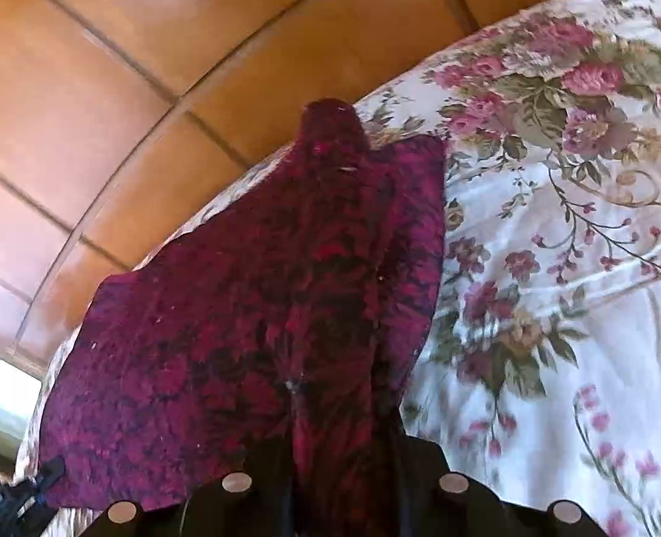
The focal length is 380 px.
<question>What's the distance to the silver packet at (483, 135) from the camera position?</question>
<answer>I can't answer that: there isn't a silver packet in the photo.</answer>
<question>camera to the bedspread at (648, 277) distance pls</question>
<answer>12.7 cm or so.</answer>
